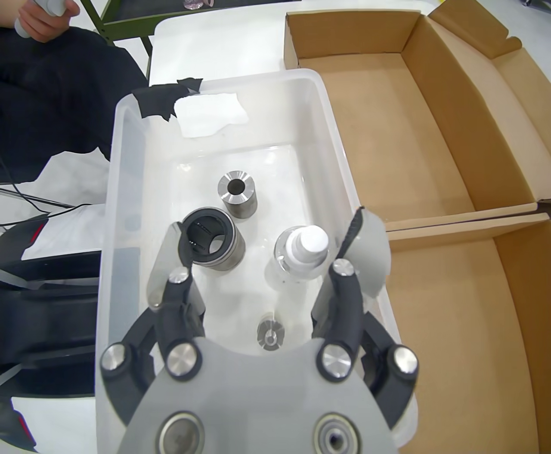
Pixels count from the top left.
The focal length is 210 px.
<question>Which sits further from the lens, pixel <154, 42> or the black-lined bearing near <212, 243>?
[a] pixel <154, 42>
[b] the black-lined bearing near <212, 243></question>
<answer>a</answer>
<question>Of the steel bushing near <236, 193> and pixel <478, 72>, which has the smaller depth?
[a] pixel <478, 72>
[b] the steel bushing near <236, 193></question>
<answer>b</answer>
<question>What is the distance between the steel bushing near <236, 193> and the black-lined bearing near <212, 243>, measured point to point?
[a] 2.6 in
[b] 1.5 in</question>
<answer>a</answer>
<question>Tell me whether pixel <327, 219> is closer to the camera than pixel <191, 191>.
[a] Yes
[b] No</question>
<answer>a</answer>
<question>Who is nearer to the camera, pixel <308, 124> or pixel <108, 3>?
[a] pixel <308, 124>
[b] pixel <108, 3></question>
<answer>a</answer>
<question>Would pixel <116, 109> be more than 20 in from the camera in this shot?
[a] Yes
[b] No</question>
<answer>b</answer>
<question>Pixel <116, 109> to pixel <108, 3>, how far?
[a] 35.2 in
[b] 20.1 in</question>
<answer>a</answer>
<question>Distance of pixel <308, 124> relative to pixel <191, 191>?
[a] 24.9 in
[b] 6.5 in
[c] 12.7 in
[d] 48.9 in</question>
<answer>b</answer>
